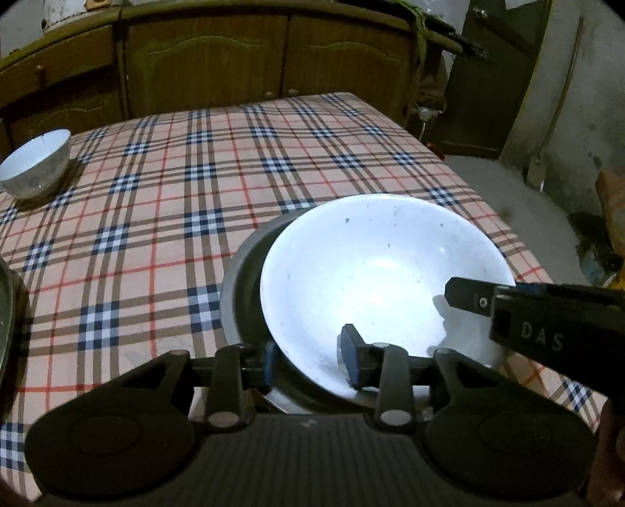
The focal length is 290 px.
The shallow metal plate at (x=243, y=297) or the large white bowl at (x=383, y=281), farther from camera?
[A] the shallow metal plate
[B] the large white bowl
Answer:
[B]
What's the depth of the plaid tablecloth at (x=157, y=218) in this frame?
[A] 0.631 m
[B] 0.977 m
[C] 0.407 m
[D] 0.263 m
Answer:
[D]
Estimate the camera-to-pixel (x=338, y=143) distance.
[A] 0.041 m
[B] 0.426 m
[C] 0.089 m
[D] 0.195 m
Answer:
[B]
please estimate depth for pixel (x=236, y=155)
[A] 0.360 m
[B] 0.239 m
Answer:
[A]
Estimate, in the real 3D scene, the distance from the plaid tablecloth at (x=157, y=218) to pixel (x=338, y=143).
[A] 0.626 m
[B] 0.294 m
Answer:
[B]
